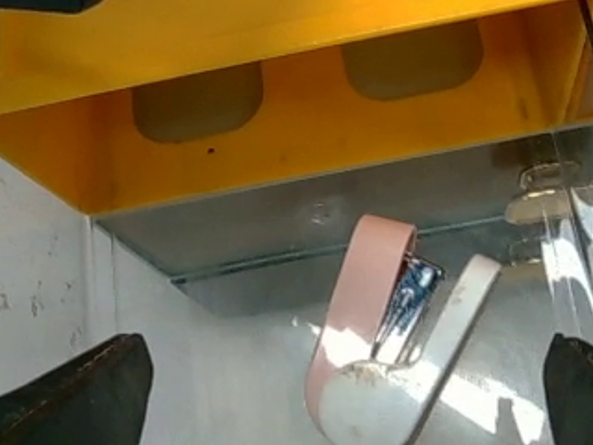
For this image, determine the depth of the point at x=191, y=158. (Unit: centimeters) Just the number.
25.2

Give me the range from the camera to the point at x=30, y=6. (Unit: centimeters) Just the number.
11.8

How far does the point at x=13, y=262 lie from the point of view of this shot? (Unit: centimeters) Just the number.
21.2

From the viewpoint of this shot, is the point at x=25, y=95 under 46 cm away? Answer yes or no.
Yes

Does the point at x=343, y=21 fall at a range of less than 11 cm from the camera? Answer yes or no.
No

